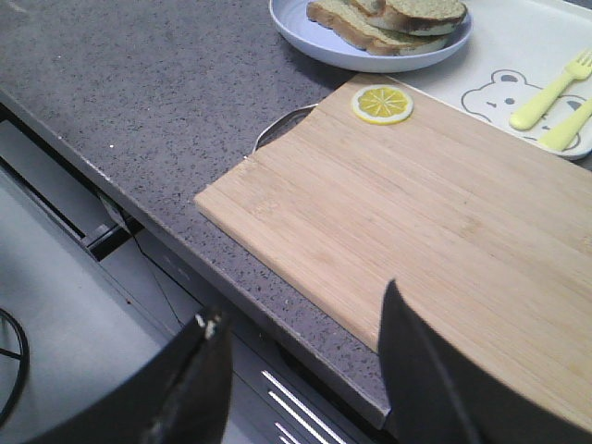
[request] What distance along the pointing axis separates the jaws from the wooden cutting board at pixel (437, 201), in centimetres? Round it. Just the number.
[reply] 25
[request] How far in front of the tool tip does the lemon slice at pixel (379, 104) sit along the gripper's pointing direction, ignoring sideways offset, in centimetres? Round it. Just the number.
[reply] 35
[request] Find the gripper displacement, left-right and up-down in the camera view, that aligns it with the bread at pixel (416, 18). (in centimetres) Round it. Just the number. Positive means right and down.
[reply] 11, -9
[request] How far must the end effector move forward until its tips are level with the bread at pixel (416, 18), in centimetres? Round it. Just the number.
[reply] 39
[request] Measure the sideways offset of the wooden cutting board at pixel (437, 201) from the jaws. (in centimetres) Round it. Just the number. Positive means right.
[reply] 11
[request] sideways move needed to align with the lemon slice at pixel (379, 104), in centimetres? Round it. Just the number. Use signs: + is right.
[reply] 8
[request] In the hand cam, gripper up or down to aim squarely at the lemon slice at pixel (379, 104)?
[reply] up
